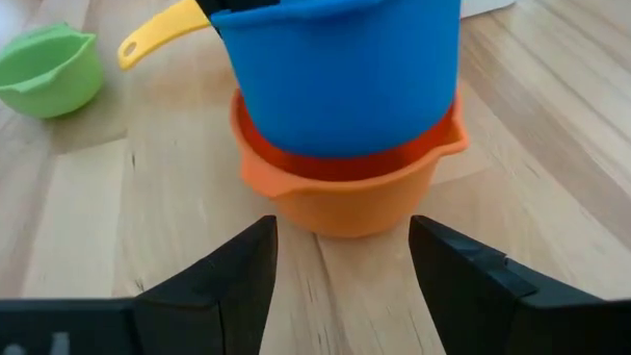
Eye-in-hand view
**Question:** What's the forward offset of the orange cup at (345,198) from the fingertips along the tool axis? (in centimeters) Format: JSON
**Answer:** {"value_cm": 0.5}

